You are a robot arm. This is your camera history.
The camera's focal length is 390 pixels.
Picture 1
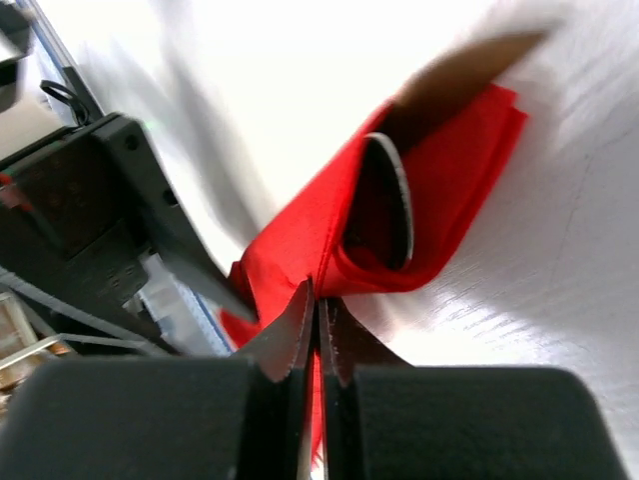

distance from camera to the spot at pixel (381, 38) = 11 centimeters
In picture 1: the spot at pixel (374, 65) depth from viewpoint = 12 centimeters
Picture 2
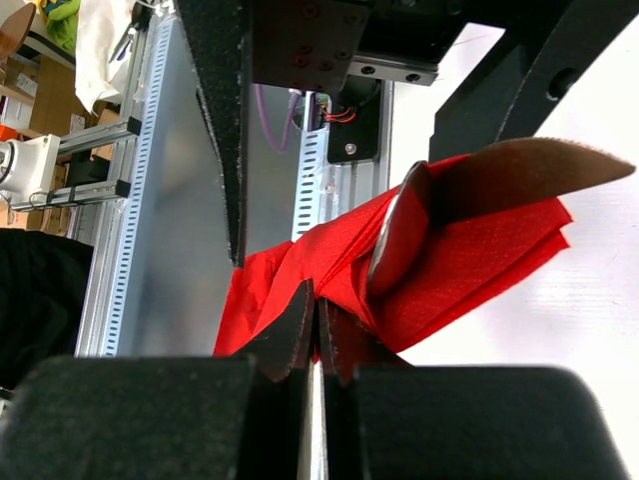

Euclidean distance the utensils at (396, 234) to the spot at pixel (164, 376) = 8 centimeters
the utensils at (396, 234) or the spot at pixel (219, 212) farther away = the spot at pixel (219, 212)
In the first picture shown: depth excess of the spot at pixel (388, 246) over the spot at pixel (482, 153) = 3 centimeters
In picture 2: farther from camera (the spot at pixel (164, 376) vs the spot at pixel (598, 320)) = the spot at pixel (598, 320)
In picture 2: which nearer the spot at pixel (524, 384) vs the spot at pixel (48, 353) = the spot at pixel (524, 384)
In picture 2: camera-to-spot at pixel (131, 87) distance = 79 centimeters
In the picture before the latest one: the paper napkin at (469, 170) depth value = 10 centimeters
